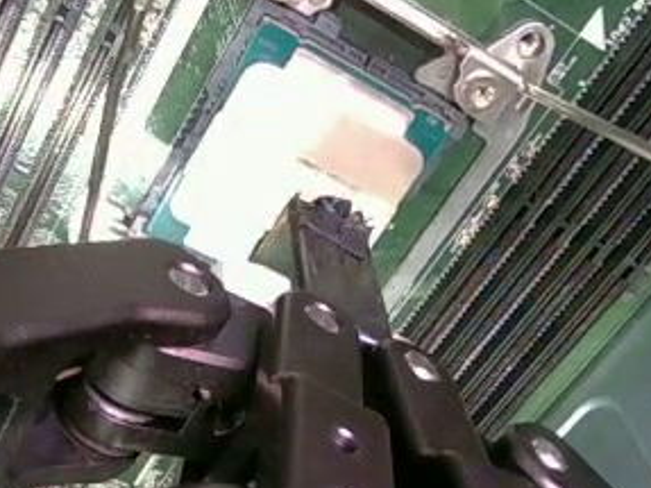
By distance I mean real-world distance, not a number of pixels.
Operator: What's the spatial distance between the spot at pixel (379,21) and the spot at pixel (89,173)? No need to be exact.
Robot: About 7 centimeters apart.
Operator: From the camera, how far is the spot at pixel (89,173)? No need to be exact.
Robot: The camera is 19 centimeters from the spot at pixel (89,173).
Operator: Is the gap between the camera and the spot at pixel (640,293) smaller than 30 centimeters? Answer yes or no.
Robot: yes
Operator: What distance separates the spot at pixel (379,21) from the camera? No need to be exact.
Robot: Roughly 18 centimeters.
Operator: Between the spot at pixel (463,82) and the spot at pixel (373,459), which is further from where the shot was taken?
Robot: That would be the spot at pixel (463,82).
Operator: I'd like the distance from the camera to the spot at pixel (87,37). No need to be exact.
Robot: The depth is 18 centimeters.
Operator: In this picture, how far from the camera is the spot at pixel (35,203)? No need to be exact.
Robot: Estimated at 19 centimeters.
Operator: In the actual world, the spot at pixel (640,293) is how far from the spot at pixel (463,82)? No need to be exact.
Robot: They're about 7 centimeters apart.
